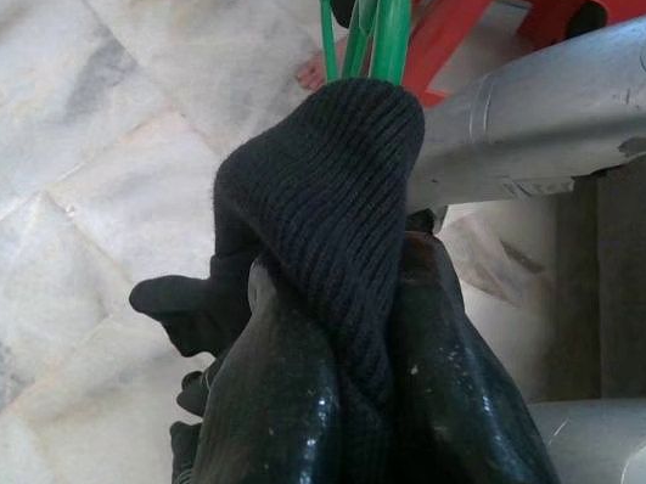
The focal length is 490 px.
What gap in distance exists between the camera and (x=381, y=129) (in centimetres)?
7.4

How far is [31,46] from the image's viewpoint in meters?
0.850

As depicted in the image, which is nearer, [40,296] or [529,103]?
[529,103]

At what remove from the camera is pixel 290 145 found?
7.6cm

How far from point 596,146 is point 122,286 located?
686 mm

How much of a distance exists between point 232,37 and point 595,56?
0.776 m

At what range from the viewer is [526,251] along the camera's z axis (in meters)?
0.921

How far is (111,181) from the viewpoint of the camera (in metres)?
0.807

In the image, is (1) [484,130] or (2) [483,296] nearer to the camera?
(1) [484,130]

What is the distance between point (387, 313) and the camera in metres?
0.065

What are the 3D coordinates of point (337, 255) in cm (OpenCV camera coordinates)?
(0.2, 0.2, 6.4)

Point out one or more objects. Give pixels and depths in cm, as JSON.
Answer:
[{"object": "ribbed collar", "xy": [337, 180], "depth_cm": 7.1}]

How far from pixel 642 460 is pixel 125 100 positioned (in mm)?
881

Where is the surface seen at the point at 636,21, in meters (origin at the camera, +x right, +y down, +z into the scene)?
(0.180, -0.127, 0.283)

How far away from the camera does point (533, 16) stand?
1.000 meters

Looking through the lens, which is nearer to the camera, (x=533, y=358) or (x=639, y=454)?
(x=639, y=454)

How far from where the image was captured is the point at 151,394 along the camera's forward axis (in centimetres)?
72.7

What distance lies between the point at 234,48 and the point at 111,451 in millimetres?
725
